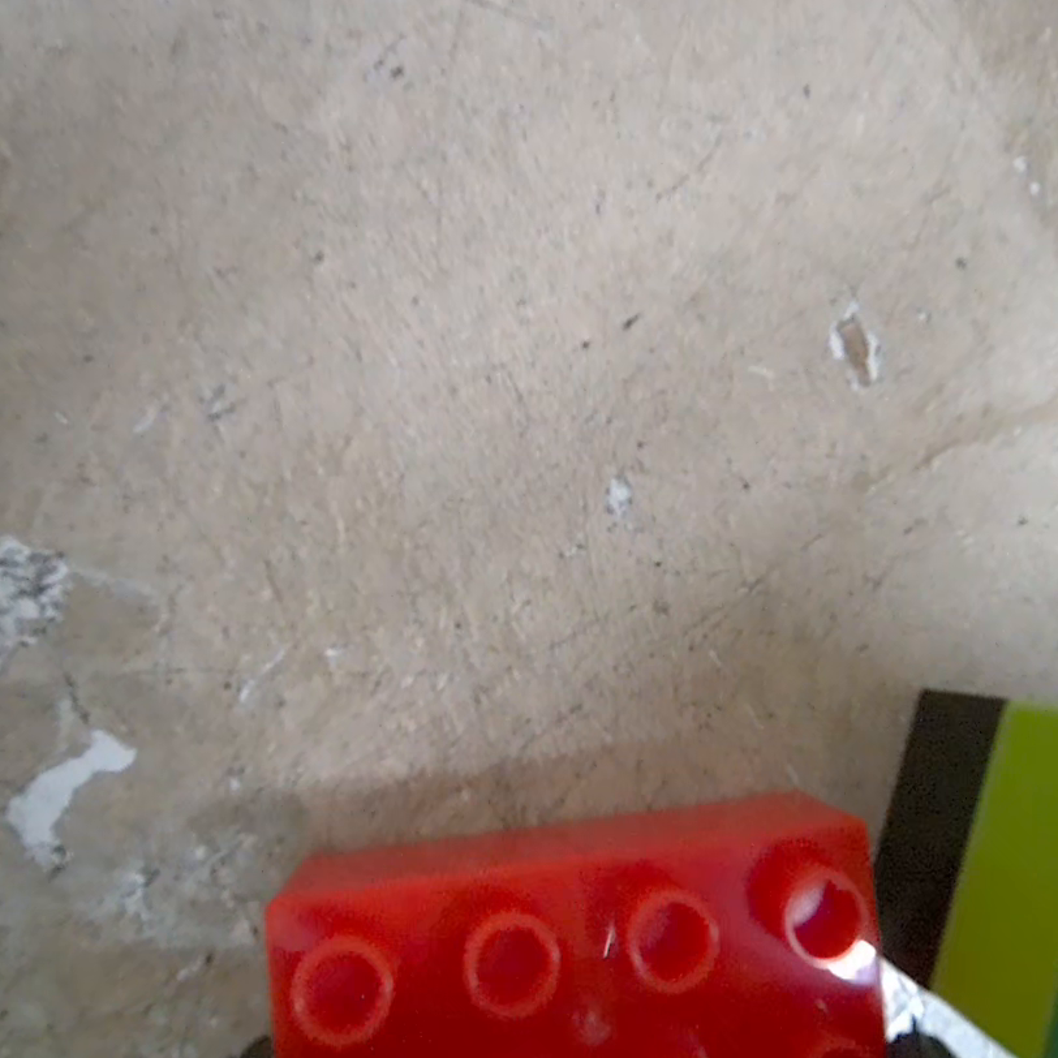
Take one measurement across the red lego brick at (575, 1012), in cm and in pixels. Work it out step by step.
Actual span: about 6.2 cm
Edge pixels: (275, 1053), (877, 971)
Span in the image = sqrt((877 - 275)^2 + (1053 - 971)^2) = 608 px
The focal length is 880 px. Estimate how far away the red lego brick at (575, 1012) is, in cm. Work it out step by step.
Distance = focal length * actual span / span in the image = 880 * 6.2 / 608 = 9.0 cm
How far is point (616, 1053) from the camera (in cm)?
8.9
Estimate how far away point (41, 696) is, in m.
0.10
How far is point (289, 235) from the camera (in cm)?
11.1
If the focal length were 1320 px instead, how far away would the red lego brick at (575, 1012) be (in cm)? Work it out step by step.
Distance = focal length * actual span / span in the image = 1320 * 6.2 / 608 = 13.5 cm
